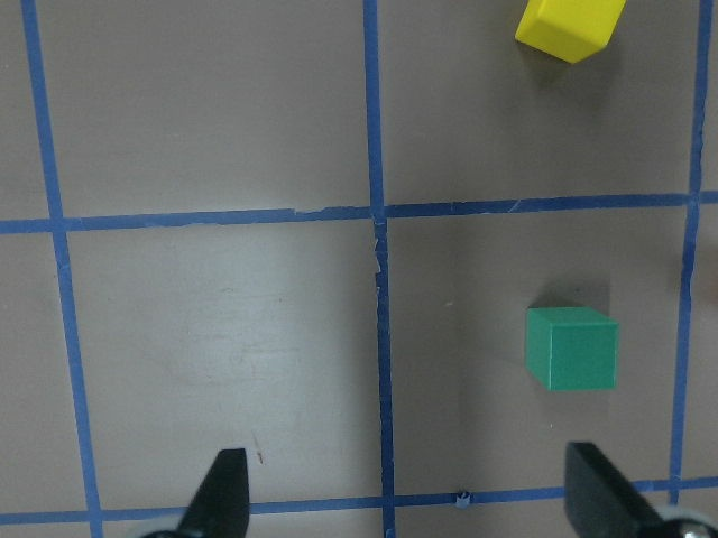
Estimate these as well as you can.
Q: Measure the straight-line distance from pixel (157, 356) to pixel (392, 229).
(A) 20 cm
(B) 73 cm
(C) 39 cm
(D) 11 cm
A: A
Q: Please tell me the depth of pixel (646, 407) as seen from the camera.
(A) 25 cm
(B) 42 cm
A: B
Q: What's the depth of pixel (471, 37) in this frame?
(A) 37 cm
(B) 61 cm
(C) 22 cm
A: A
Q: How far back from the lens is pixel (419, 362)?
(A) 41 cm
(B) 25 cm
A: A
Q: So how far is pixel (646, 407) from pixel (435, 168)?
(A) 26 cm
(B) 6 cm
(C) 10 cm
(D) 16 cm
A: A
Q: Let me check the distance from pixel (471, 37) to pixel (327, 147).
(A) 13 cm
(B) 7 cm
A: A
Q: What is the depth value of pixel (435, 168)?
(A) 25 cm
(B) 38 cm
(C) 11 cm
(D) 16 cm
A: B
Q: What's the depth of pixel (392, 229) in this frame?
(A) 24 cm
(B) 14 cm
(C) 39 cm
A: C
